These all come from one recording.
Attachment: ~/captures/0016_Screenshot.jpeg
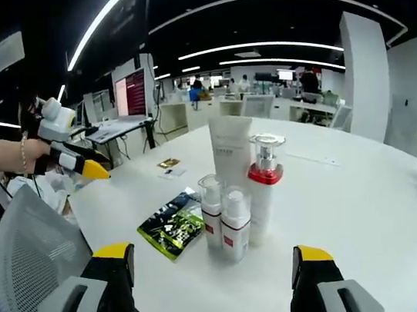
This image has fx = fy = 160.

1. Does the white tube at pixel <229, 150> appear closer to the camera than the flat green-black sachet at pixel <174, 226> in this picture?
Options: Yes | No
Yes
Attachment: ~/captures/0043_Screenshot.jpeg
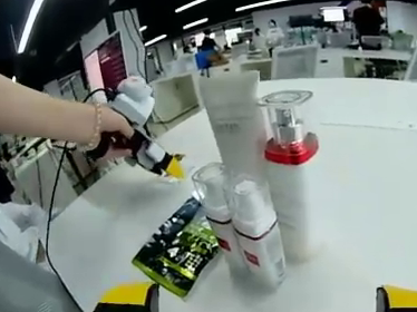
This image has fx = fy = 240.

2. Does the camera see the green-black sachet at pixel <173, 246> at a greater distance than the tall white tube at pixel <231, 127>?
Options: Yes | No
Yes
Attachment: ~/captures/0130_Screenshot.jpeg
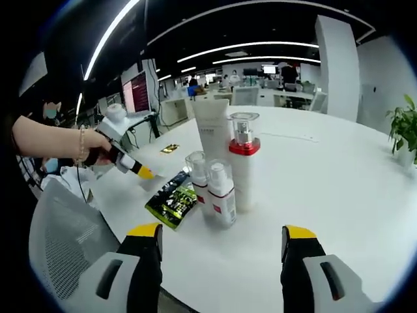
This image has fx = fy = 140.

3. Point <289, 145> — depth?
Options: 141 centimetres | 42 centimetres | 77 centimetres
42 centimetres
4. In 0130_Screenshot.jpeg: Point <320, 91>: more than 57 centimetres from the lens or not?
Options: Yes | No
Yes
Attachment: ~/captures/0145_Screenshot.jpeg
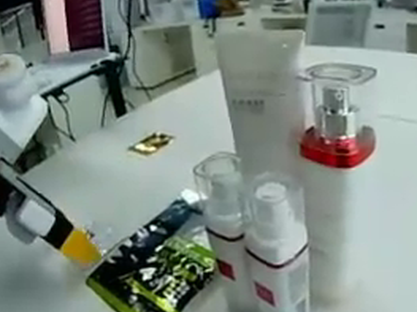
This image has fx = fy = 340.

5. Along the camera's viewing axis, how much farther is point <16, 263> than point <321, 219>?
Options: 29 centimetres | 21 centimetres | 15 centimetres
15 centimetres
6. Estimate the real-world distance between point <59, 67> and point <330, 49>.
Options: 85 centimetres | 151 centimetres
85 centimetres
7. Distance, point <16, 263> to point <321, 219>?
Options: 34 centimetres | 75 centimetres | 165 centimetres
34 centimetres
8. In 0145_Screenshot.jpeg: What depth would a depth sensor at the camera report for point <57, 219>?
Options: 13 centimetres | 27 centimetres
27 centimetres
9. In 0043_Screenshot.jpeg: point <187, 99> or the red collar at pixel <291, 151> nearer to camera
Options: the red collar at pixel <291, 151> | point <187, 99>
the red collar at pixel <291, 151>
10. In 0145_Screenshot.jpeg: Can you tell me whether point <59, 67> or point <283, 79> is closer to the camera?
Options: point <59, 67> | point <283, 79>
point <283, 79>
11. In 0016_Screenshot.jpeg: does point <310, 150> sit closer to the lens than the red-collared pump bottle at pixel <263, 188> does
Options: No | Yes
No
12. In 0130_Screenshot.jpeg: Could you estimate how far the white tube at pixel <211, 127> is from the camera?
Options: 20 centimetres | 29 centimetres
20 centimetres
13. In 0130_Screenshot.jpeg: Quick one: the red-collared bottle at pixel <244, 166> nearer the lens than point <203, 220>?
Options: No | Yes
Yes
